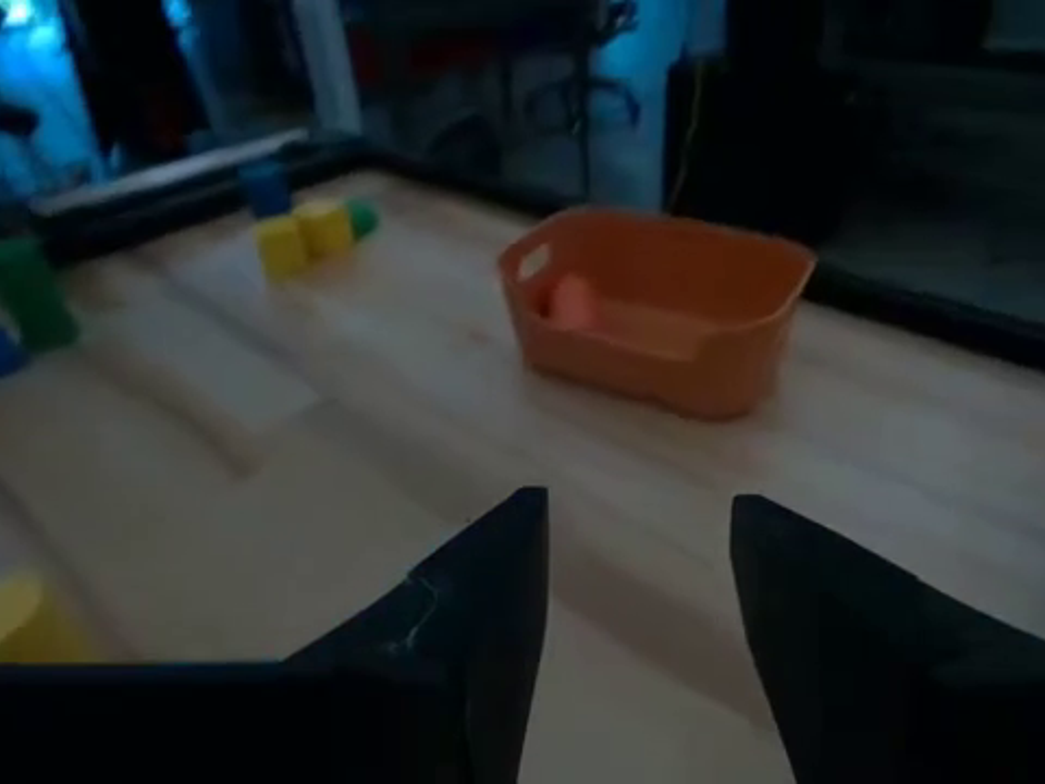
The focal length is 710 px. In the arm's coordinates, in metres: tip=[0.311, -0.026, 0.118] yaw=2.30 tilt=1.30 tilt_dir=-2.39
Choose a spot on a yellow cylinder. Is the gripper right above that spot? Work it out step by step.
Yellow cylinder: at (5, 623)
Going straight down, the gripper lands: below the picture
Offset right in the picture ≈ -0.177 m
Offset up in the picture ≈ 0.042 m
Picture right, in the arm's axes = (cos(yaw), sin(yaw)) = (cos(2.30), sin(2.30)) = (-0.666, 0.746)
Picture up, in the arm's axes = (-sin(yaw), cos(yaw)) = (-0.746, -0.666)
Move = offset right × picture right + offset up × picture up = -0.177 × (-0.666, 0.746) + 0.042 × (-0.746, -0.666) = (0.087, -0.160) m
Target = tip + move = (0.311, -0.026) + (0.087, -0.160) = (0.398, -0.186) m
Length of the move = √(0.087² + (-0.160)²) = 0.182 m
Lined up (within 0.02 m)? 0.182 ≥ 0.02, so no
